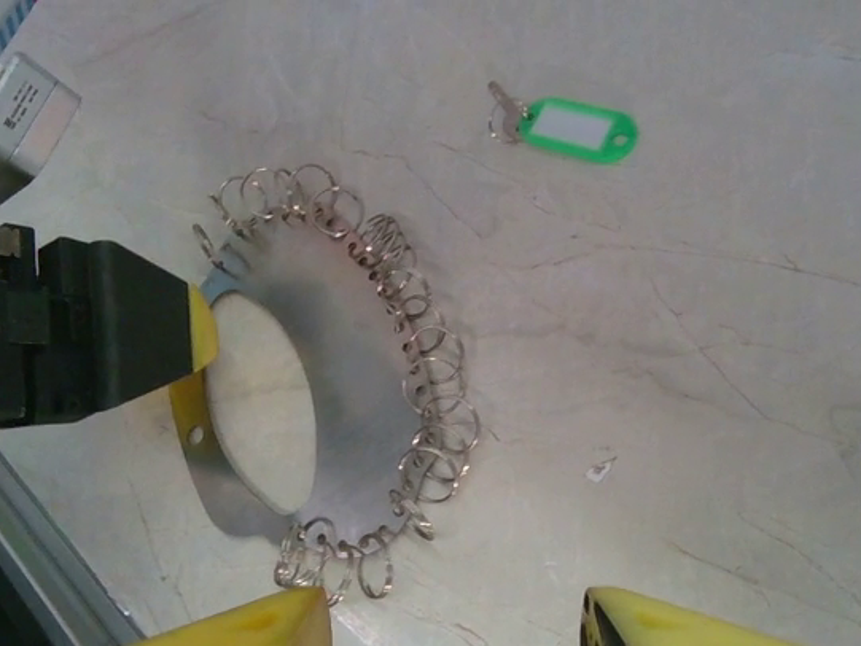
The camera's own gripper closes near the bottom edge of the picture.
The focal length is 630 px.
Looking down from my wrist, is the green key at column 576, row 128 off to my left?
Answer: Nope
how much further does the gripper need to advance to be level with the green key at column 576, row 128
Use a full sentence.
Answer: Depth-wise, along the approach, the green key at column 576, row 128 lies in front of the fingers by 0.198 meters.
